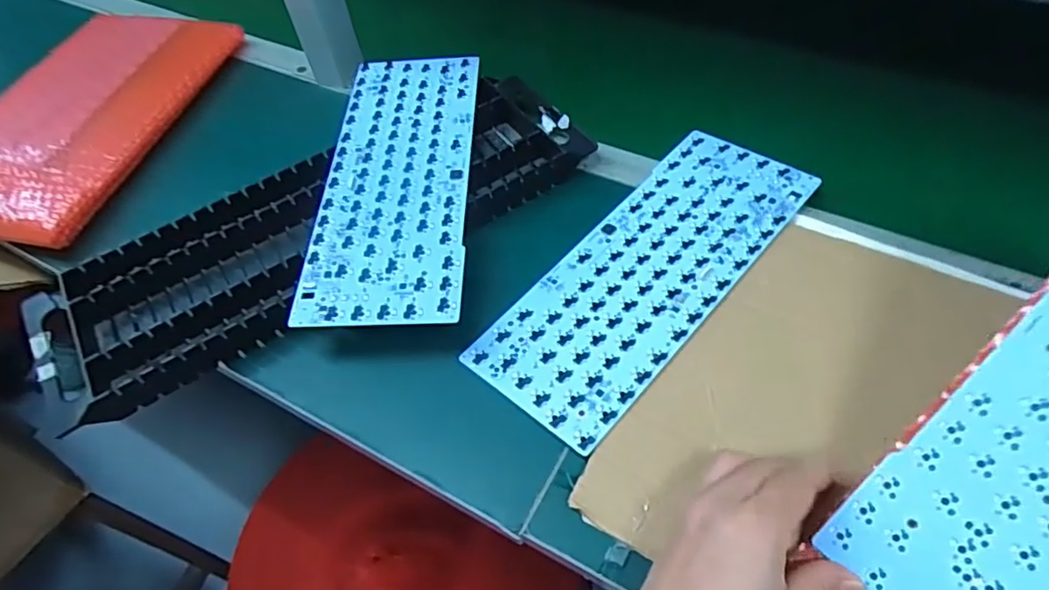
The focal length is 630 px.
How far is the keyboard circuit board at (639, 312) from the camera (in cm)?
48.6
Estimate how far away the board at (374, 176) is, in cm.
53.0
